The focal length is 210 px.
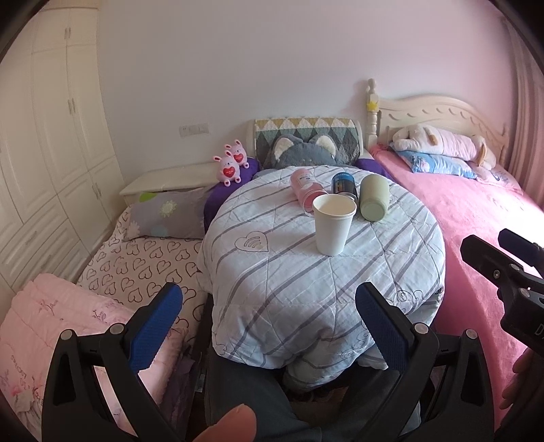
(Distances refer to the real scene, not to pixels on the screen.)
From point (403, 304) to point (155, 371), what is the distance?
603 millimetres

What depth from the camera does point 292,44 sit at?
0.996 meters

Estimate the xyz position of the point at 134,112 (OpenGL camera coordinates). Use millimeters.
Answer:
(-1146, 961, -1350)

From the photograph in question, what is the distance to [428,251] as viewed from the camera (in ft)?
1.064

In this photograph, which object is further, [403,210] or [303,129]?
[303,129]

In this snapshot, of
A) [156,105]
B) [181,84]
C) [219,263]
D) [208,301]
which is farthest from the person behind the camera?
[156,105]

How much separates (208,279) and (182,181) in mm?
1055

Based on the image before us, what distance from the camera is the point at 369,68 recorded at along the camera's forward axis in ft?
3.285

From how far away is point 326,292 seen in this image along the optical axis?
0.296 metres

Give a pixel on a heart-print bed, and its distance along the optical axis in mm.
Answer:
(143,265), 966 mm

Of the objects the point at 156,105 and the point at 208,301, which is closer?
the point at 208,301

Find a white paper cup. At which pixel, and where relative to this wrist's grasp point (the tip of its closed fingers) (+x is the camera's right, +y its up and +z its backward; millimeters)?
(332, 224), offset (101, 33, -184)

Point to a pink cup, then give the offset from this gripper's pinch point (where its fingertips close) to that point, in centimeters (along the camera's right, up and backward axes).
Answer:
(306,190), offset (8.6, 10.8, -32.3)

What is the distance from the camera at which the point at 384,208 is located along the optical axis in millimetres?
392

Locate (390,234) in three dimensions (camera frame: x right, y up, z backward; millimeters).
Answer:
(257, -21, -383)

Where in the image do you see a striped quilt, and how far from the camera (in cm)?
(289, 272), 33.5 cm

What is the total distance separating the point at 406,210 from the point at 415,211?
1.11 inches

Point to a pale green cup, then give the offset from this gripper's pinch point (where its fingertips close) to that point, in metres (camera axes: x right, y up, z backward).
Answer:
[374, 198], offset (0.224, 0.088, -0.266)

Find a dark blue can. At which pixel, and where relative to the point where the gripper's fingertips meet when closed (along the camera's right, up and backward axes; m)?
(344, 185), offset (0.175, 0.121, -0.317)

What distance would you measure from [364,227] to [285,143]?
0.881 meters

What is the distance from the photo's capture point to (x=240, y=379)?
0.336 meters

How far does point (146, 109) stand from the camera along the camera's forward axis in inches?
52.61

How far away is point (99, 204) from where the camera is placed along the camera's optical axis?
56.84 inches
